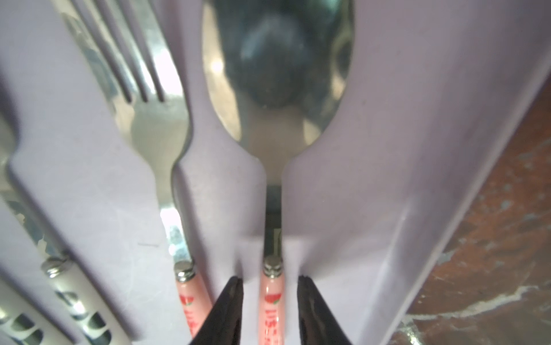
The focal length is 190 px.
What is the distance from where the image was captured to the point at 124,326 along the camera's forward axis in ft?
0.40

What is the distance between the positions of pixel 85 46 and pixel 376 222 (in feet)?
0.36

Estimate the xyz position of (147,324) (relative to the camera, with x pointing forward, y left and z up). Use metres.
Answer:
(0.120, 0.077, -0.088)

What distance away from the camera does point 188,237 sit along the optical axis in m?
0.09

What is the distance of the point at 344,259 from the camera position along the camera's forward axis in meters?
0.09

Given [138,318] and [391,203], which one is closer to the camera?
[391,203]

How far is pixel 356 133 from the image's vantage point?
2.50 inches

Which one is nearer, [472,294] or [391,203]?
[391,203]

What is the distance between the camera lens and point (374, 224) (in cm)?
8.2

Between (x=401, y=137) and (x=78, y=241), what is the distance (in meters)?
0.14

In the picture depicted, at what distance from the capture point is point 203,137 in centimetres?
6.4

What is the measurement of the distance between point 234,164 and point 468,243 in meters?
0.11

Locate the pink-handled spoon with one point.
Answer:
(277, 74)

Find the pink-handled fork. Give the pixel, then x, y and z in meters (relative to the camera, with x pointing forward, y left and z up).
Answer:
(155, 125), at (0.062, 0.037, 0.014)

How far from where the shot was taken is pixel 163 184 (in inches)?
2.84

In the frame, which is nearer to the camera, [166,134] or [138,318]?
[166,134]

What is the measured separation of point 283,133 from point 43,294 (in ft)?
0.52

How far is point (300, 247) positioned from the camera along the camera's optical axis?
8.8cm

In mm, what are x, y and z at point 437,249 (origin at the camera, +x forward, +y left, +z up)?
(90, -78, -33)
